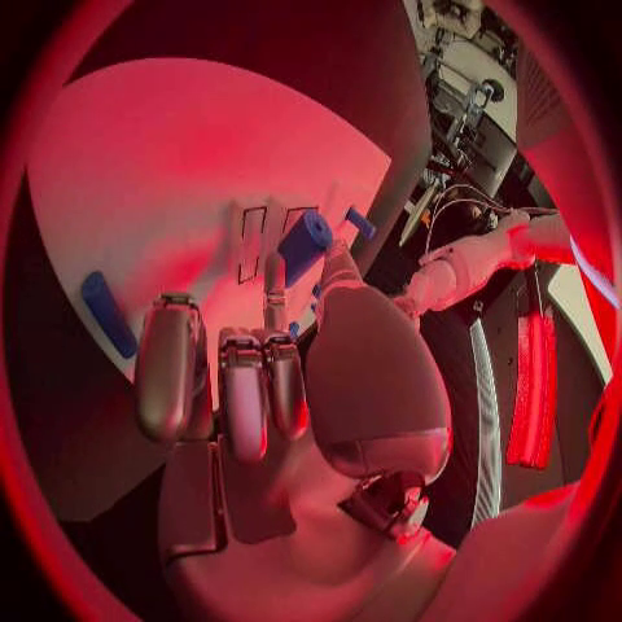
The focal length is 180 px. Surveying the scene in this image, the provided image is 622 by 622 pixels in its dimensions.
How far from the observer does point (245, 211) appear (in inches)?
4.07

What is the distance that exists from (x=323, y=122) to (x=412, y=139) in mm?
305

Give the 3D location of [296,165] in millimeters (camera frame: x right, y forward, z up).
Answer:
(-9, 123, 94)

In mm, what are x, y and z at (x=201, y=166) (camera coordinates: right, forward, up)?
(-58, 74, 64)

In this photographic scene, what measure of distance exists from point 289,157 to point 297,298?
192 mm

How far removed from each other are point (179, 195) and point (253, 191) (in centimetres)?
5.2

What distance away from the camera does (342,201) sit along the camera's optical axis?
0.682 feet

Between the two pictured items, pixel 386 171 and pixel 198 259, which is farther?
pixel 386 171

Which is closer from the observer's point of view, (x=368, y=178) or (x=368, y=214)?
(x=368, y=178)

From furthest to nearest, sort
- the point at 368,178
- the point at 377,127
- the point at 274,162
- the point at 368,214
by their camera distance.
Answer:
the point at 368,214 > the point at 368,178 > the point at 377,127 > the point at 274,162

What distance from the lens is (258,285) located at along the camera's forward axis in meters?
0.18

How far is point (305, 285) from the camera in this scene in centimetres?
27.9

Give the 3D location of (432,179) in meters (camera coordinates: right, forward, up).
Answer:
(1.102, 1.146, 0.926)

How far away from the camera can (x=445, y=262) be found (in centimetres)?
33.5

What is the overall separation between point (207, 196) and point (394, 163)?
0.34 meters

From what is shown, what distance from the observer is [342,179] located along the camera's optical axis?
0.591ft

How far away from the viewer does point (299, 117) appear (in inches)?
3.80

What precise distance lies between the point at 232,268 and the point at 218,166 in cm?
7.1

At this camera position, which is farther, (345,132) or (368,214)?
(368,214)

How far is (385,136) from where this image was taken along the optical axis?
0.619 feet

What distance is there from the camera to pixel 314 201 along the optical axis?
168 mm

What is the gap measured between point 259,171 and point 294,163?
0.108 ft

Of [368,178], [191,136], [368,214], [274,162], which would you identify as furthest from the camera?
[368,214]
